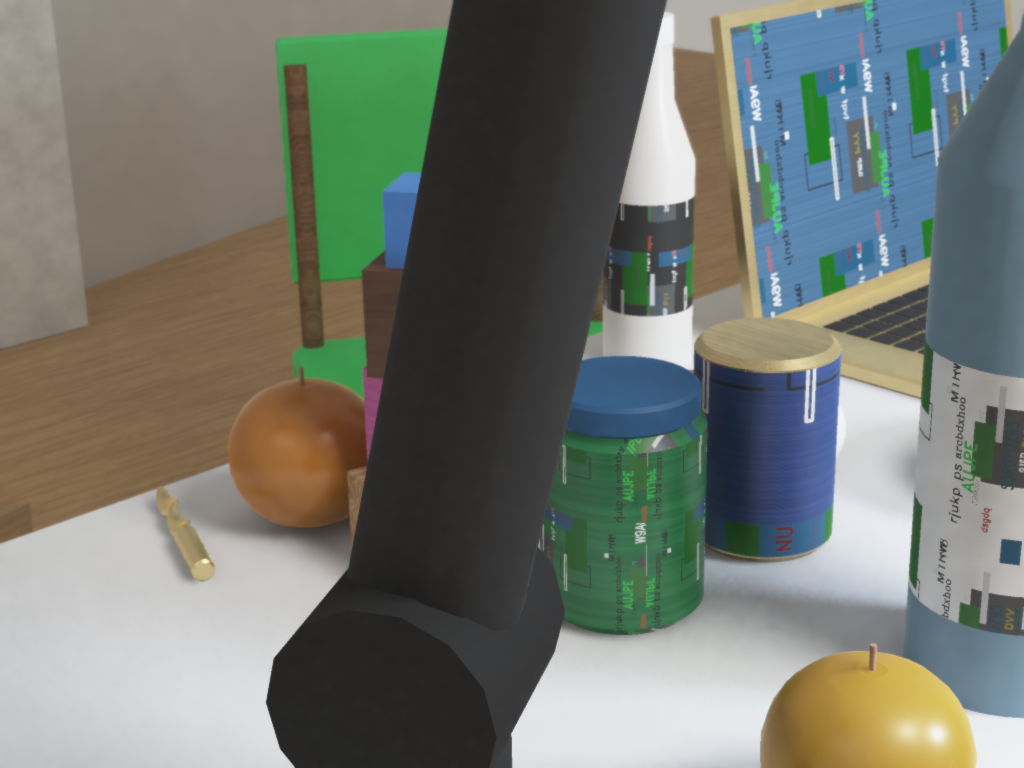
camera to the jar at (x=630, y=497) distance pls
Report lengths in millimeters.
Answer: 771 millimeters
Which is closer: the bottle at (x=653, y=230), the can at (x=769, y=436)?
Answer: The can
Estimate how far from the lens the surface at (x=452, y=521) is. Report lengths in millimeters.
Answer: 509 millimeters
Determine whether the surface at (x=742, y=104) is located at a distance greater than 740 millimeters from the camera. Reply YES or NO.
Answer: YES
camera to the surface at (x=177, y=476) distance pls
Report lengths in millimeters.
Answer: 2942 millimeters
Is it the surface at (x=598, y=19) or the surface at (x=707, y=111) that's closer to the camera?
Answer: The surface at (x=598, y=19)
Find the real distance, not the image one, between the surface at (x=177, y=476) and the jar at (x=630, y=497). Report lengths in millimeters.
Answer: 2263 millimeters
